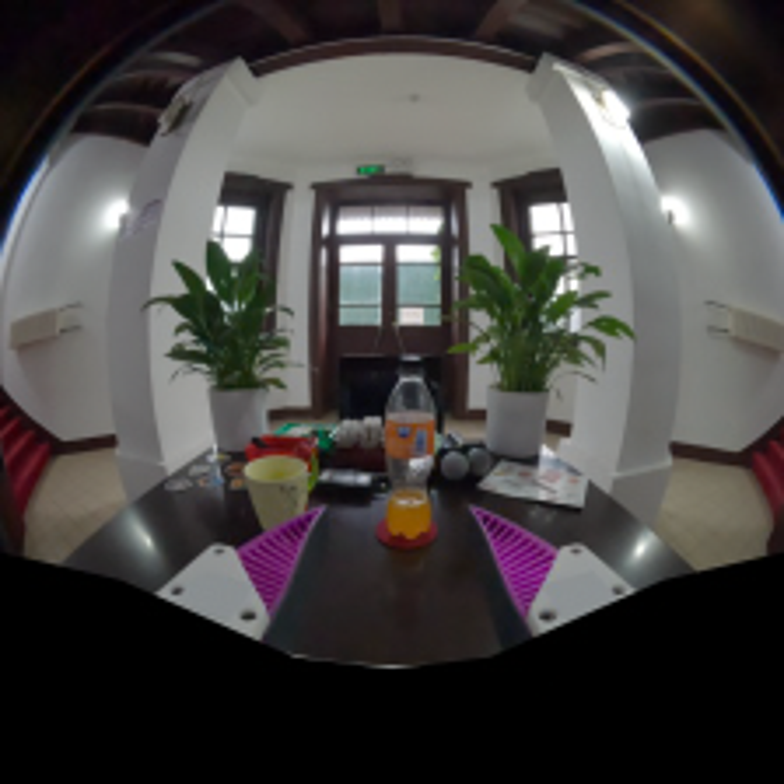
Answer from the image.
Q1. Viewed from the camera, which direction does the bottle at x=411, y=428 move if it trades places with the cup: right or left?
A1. Left

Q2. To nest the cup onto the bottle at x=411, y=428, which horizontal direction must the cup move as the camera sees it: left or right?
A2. Right

